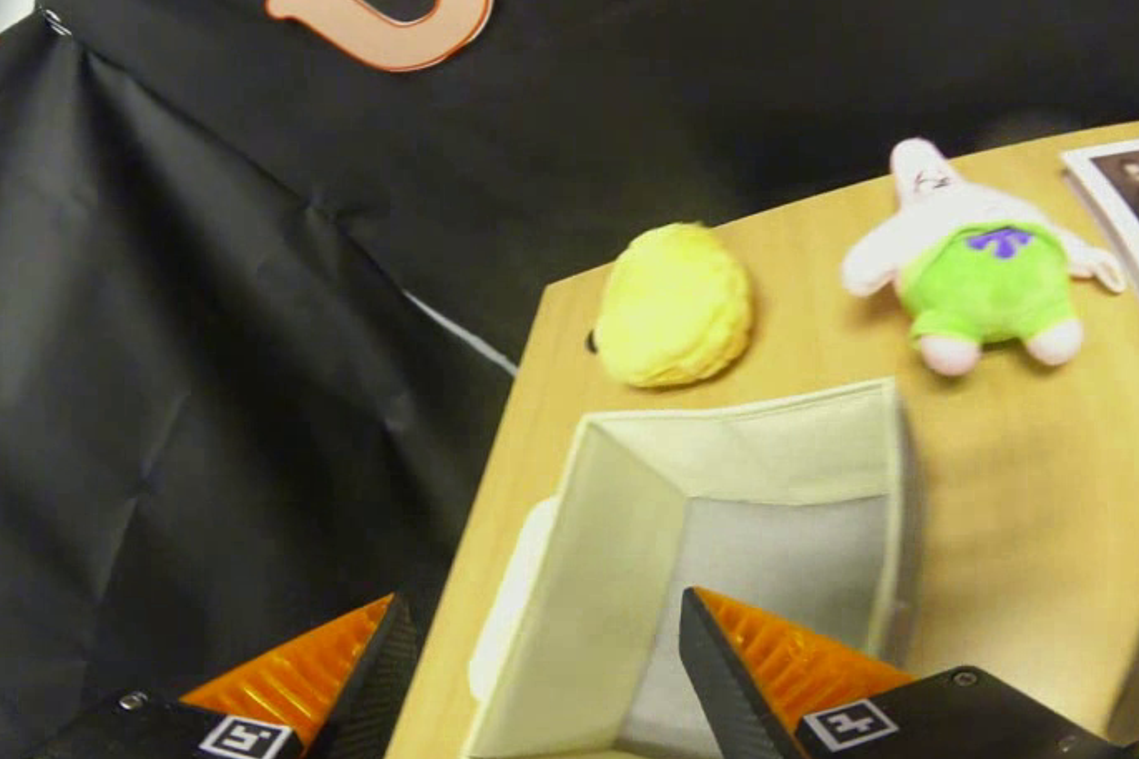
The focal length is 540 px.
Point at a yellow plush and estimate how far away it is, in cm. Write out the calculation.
Pixel: (674, 319)
Opposite edges: (601, 304), (751, 304)
Apparent size = 751 - 601 = 150 px
True size ≈ 13.6 cm
Distance = focal length * true size / apparent size = 540 * 13.6 / 150 = 49.0 cm
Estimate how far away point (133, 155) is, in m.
0.689
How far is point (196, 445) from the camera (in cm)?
71.3
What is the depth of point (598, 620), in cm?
32.2
